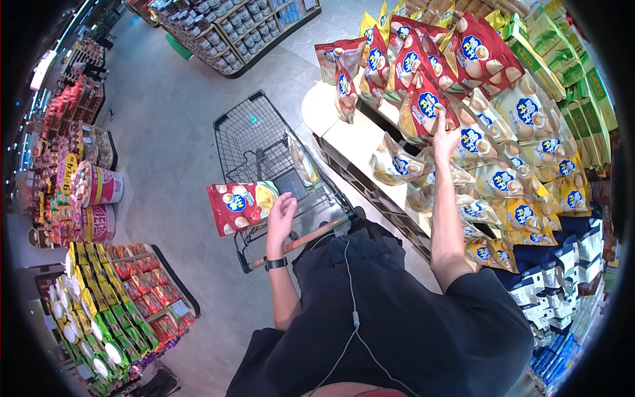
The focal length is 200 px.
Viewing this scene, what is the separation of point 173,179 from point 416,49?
239.9cm

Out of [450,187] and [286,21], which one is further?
[286,21]

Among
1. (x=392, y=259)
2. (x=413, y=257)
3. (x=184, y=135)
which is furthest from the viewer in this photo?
(x=184, y=135)

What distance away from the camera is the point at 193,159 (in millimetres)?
1789

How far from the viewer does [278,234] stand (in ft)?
1.59

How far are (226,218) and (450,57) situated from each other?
3.169ft

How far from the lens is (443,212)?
40.8 cm

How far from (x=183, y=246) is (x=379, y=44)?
2258 mm

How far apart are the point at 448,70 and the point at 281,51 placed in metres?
1.89

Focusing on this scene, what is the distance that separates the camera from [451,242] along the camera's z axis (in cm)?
37.0

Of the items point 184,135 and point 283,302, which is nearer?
point 283,302

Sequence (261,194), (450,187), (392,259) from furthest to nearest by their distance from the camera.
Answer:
(261,194), (392,259), (450,187)

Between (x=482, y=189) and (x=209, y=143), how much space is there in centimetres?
209.3

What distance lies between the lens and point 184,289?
5.714 feet

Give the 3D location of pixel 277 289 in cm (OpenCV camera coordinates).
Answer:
(-9.4, 23.2, 44.8)

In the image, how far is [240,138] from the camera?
1.18 metres

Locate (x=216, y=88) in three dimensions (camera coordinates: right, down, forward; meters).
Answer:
(-1.091, -1.140, 1.806)

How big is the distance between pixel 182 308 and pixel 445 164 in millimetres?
2391

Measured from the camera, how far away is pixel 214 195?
0.71m

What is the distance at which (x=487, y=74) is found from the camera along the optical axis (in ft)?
1.08

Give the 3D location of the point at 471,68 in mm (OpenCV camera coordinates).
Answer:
(438, -353, 367)

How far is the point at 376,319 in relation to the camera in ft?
0.71

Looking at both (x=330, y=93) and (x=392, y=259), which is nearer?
(x=392, y=259)
